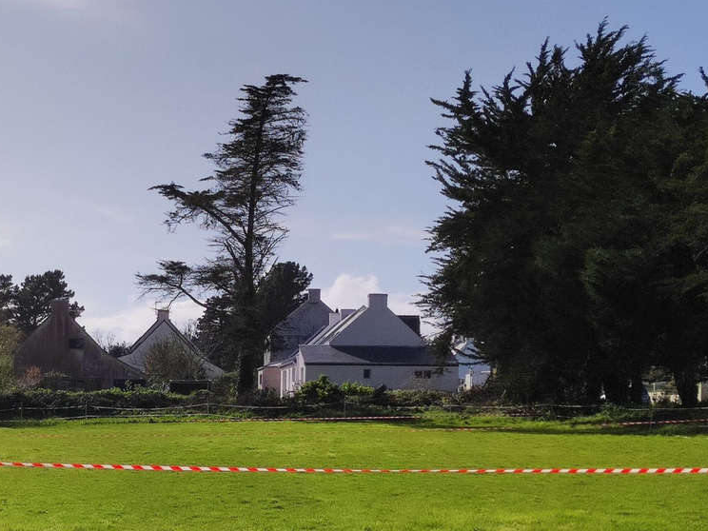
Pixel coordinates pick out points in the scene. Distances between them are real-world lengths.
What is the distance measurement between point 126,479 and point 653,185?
25.1m

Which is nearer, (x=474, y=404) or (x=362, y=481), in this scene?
(x=362, y=481)

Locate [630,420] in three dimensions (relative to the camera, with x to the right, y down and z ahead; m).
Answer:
(10.23, 5.72, 33.85)

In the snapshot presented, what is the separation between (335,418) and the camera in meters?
41.6

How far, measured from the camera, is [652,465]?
18.7m

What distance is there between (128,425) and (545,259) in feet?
59.6

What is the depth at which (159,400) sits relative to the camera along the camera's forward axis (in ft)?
151

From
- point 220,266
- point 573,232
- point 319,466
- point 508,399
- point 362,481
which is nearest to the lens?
point 362,481

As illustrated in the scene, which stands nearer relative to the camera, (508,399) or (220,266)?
(508,399)

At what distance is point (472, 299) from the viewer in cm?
4023

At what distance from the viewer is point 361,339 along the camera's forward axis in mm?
66400

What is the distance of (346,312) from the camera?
7372 centimetres

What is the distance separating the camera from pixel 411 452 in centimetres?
2268

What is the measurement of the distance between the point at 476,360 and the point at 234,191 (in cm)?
1596

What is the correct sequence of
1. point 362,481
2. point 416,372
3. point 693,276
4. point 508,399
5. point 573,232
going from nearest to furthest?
point 362,481, point 693,276, point 573,232, point 508,399, point 416,372

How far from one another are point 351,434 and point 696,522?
2102 cm

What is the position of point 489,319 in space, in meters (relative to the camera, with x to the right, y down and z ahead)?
(5.88, 2.33, 39.70)

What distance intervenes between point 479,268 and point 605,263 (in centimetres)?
798

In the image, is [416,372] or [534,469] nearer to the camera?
[534,469]

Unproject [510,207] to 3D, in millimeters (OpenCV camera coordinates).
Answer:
(6953, -2555, 40700)

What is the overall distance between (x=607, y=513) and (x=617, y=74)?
32.2 m

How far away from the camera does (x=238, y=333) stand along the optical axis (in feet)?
157

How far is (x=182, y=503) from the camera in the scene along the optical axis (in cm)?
1206
